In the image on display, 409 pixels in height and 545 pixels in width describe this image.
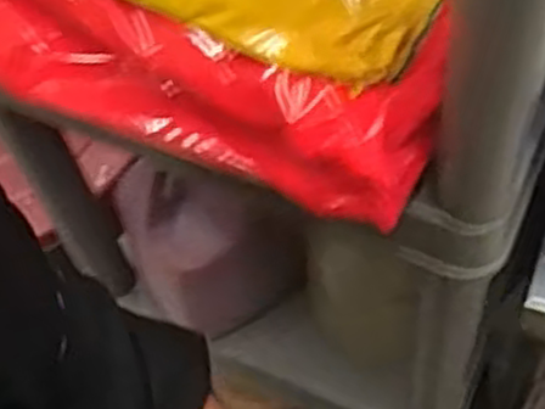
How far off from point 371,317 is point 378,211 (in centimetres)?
36.0

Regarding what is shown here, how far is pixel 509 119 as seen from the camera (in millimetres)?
413

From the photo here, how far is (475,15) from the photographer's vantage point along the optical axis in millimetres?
369

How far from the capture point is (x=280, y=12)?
428 mm

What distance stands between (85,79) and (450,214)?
21.4cm

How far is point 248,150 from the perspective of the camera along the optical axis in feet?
1.58

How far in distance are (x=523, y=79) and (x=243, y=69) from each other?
5.37 inches

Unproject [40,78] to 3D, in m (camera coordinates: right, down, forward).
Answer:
(-0.127, -0.071, 0.526)

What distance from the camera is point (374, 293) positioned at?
31.01 inches

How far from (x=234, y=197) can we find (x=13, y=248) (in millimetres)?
450

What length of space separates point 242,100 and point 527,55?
0.477 feet

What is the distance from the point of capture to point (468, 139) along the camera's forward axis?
1.425 ft

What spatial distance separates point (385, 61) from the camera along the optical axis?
16.69 inches

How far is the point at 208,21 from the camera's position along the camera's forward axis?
443mm

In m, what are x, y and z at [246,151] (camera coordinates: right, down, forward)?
(-0.013, -0.028, 0.484)

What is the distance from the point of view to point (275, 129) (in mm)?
455

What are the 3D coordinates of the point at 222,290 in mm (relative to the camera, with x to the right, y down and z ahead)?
(-42, 73, 829)
